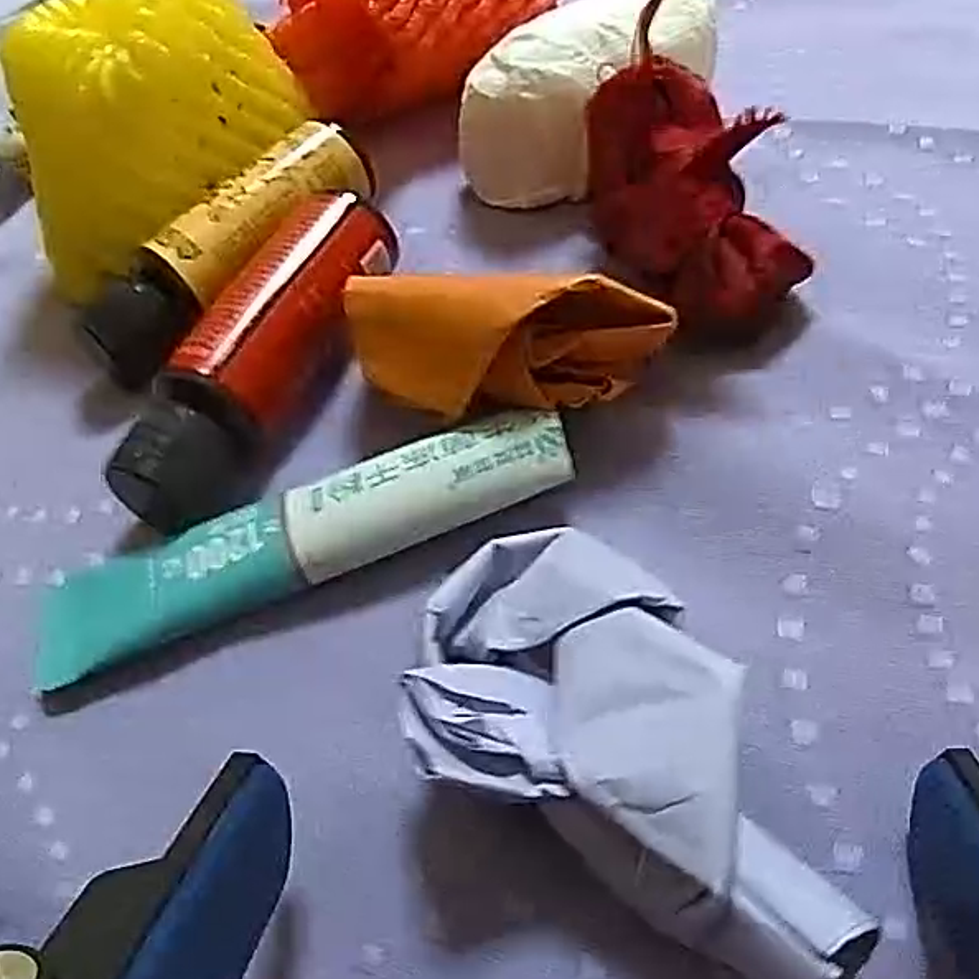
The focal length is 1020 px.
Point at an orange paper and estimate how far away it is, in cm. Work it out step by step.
Pixel: (439, 341)
Opposite edges: (353, 346), (661, 346)
Size in pixels = 661 - 353 = 308 px
Actual size ≈ 5.1 cm
Depth = focal length · actual size / size in pixels = 1020 · 5.1 / 308 = 16.9 cm
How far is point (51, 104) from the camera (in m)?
0.18
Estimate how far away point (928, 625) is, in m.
0.14
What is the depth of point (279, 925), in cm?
11.9
